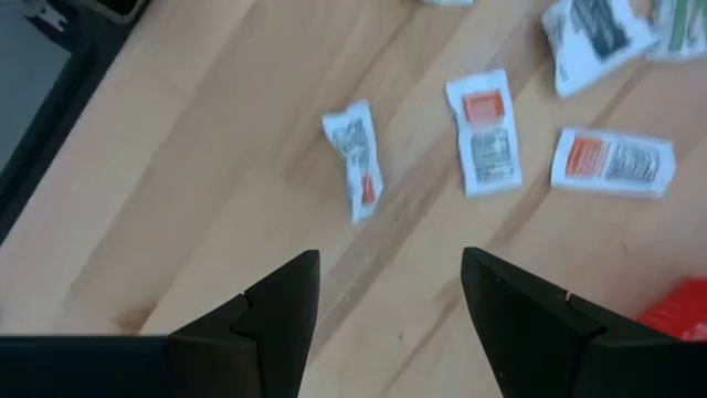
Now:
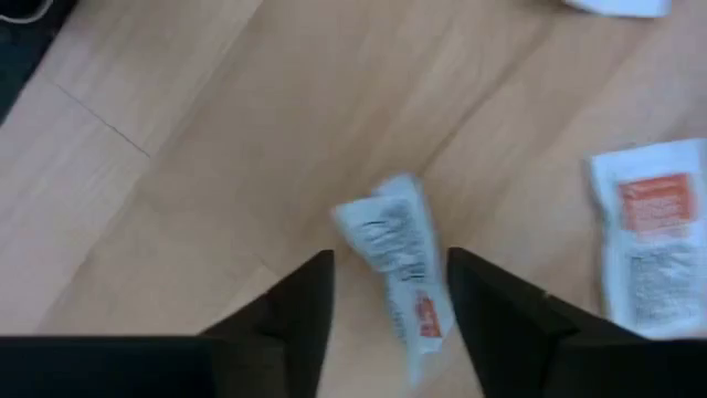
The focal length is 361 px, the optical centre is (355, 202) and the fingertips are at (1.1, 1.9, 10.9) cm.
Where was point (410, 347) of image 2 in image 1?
[358, 207]
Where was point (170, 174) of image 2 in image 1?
[202, 104]
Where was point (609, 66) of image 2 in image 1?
[448, 33]
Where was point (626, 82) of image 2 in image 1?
[458, 41]
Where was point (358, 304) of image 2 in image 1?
[323, 183]
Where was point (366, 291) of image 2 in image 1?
[330, 174]
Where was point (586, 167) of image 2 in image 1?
[443, 88]
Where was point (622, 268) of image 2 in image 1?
[470, 145]
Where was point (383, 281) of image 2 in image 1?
[344, 163]
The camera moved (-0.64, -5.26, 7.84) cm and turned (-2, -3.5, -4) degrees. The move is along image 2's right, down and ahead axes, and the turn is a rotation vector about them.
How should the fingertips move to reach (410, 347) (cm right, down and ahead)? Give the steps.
Match in image 1: (358, 207)
Lens distortion: small
With the camera's turn undone = (358, 207) rotated by (2, 3.5, 4) degrees = (380, 195)
Disparity in y = 195 - 347 = -152 px
Pixels from centre = 195 - 202 = -7 px
Depth = (focal length * move down - pixels from centre * move ahead) / disparity = (361 * (-5.26) - (-7) * 7.84) / (-152) = (-1898.86 - (-54.88)) / (-152) = -1843.98 / (-152) = 12.1 cm
Right of the camera = (x - centre x) * depth / focal length = (410 - 355) * 12.1 / 361 = 1.8 cm
Down from the camera = (y - centre y) * depth / focal length = (347 - 202) * 12.1 / 361 = 4.9 cm
From the fingertips = (right, down, depth) - fingertips = (1.8, 4.9, 12.1) - (1.1, 1.9, 10.9) = (0.7, 3.0, 1.2) cm
Is that point where the fingertips would close? no
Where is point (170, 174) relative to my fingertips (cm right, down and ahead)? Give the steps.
Match in image 1: (202, 104)
Lens distortion: small
With the camera's turn undone = (202, 104) rotated by (2, 3.5, 4) degrees = (233, 83)
Disparity in y = 83 - 174 = -91 px
Pixels from centre = 83 - 202 = -119 px
Depth = (focal length * move down - pixels from centre * move ahead) / disparity = (361 * (-5.26) - (-119) * 7.84) / (-91) = (-1898.86 - (-932.96)) / (-91) = -965.9 / (-91) = 10.6 cm
Right of the camera = (x - centre x) * depth / focal length = (170 - 355) * 10.6 / 361 = -5.4 cm
Down from the camera = (y - centre y) * depth / focal length = (174 - 202) * 10.6 / 361 = -0.8 cm
From the fingertips = (right, down, depth) - fingertips = (-5.4, -0.8, 10.6) - (1.1, 1.9, 10.9) = (-6.5, -2.7, -0.3) cm
Is that point where the fingertips would close? no
